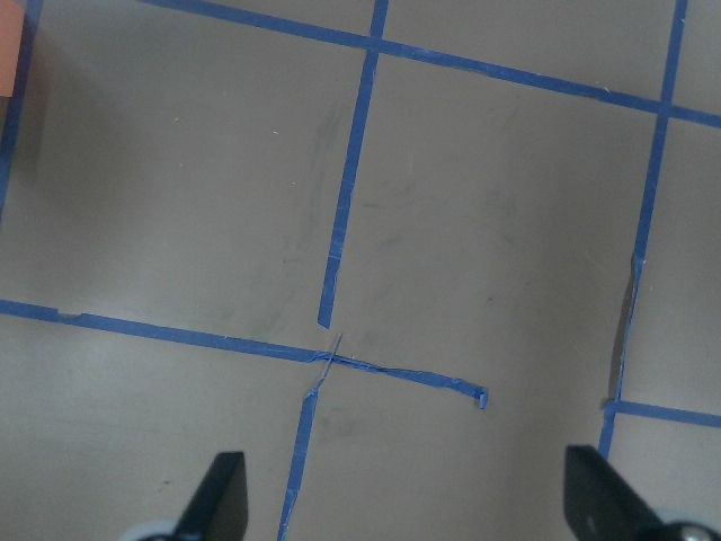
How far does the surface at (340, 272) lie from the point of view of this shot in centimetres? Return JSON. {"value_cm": 39.9}
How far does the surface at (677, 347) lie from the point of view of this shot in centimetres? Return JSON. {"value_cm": 42.6}
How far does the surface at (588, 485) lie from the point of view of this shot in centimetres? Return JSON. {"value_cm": 12.9}
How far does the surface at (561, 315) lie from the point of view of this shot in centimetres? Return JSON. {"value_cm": 41.6}
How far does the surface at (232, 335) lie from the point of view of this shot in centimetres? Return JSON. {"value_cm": 39.2}
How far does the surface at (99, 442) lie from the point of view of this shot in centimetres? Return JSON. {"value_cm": 38.5}
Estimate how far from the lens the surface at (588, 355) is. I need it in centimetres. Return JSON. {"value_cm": 41.9}
